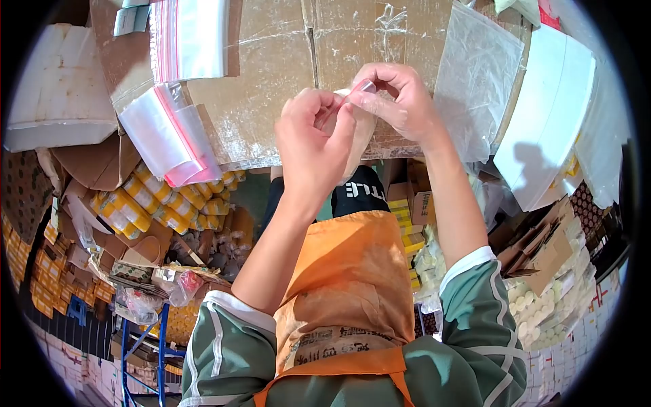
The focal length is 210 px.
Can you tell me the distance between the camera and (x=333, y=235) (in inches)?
18.20

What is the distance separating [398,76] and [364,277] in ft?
1.23

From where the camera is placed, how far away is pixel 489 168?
0.53m

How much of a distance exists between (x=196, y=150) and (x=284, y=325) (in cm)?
42.7

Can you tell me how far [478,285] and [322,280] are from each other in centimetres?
30.3

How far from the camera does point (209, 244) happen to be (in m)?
1.06

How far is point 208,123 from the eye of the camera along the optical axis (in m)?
0.35

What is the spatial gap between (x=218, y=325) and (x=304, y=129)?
0.952 ft

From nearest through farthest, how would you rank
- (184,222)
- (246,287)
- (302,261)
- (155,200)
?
(246,287)
(302,261)
(155,200)
(184,222)

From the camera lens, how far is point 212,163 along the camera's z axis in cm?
40.9

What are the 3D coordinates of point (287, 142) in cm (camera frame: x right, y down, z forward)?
(-3.0, -4.7, 19.6)

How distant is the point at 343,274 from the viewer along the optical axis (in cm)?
41.7

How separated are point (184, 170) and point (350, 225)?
1.324 ft

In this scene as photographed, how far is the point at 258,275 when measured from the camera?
9.73 inches

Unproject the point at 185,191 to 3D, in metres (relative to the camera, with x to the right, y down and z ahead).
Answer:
(-0.663, 0.000, 0.889)

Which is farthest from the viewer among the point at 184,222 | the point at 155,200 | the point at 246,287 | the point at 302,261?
the point at 184,222

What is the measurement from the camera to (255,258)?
25.2cm

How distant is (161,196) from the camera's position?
0.72 m

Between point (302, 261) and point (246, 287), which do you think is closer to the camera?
point (246, 287)

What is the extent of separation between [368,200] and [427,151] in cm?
30.3

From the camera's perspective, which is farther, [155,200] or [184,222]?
[184,222]

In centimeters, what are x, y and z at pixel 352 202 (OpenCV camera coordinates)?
(9.0, 2.8, 54.0)
